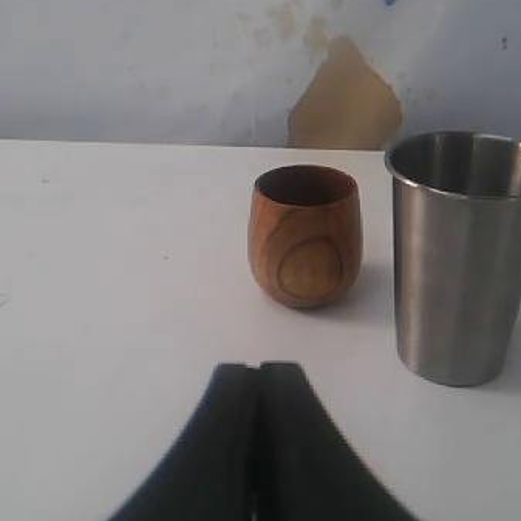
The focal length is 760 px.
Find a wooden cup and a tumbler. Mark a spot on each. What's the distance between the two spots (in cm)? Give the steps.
Wooden cup: at (306, 237), depth ≈ 45.9 cm
Tumbler: at (473, 252), depth ≈ 37.6 cm
Difference in the image plane ≈ 7.5 cm
Depth difference = 45.9 − 37.6 = 8.3 cm
Distance = √(difference in the image plane² + depth difference²) = √(7.5² + 8.3²) = 11.2 cm
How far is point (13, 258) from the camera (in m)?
0.56
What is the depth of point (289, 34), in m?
0.74
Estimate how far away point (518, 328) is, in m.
0.48
